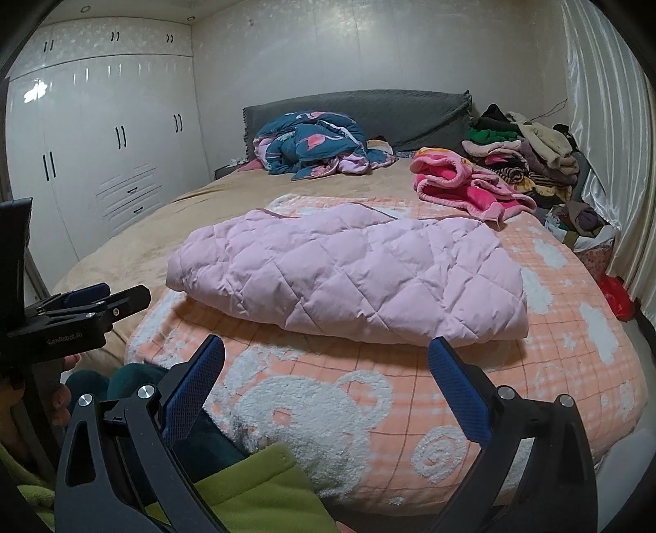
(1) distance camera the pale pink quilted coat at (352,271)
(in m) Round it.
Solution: 0.32 m.
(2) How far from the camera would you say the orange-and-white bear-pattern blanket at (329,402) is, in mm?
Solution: 273 mm.
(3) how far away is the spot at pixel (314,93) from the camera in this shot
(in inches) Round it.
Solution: 81 in.
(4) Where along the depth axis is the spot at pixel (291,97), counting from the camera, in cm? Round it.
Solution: 212 cm.
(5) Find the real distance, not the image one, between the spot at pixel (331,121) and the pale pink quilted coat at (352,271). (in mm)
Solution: 1581 mm.
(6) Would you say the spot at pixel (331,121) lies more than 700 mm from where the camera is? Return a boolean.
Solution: True
